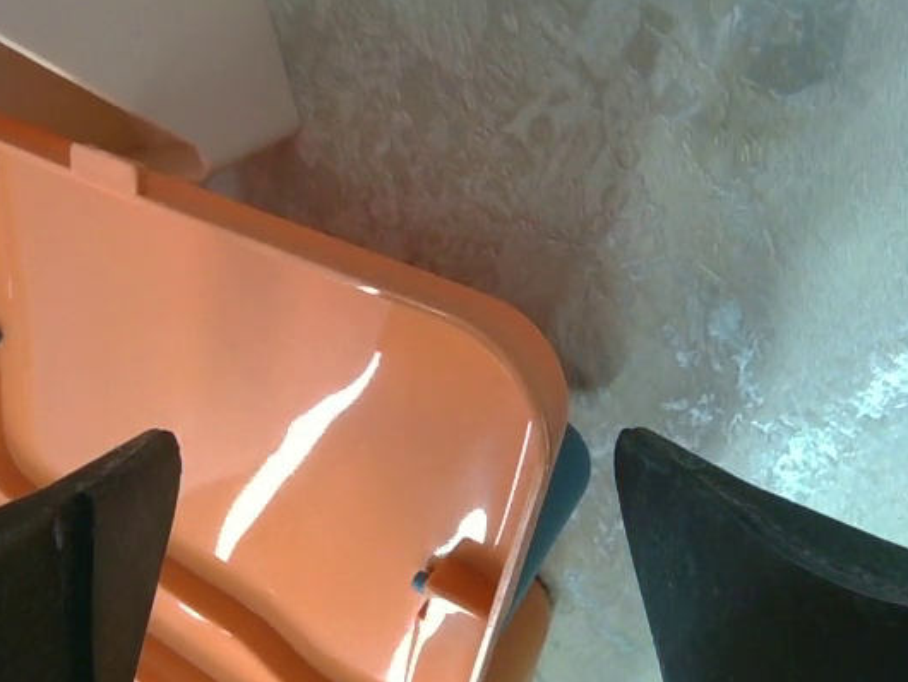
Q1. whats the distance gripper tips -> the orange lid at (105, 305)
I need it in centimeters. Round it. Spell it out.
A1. eleven centimetres

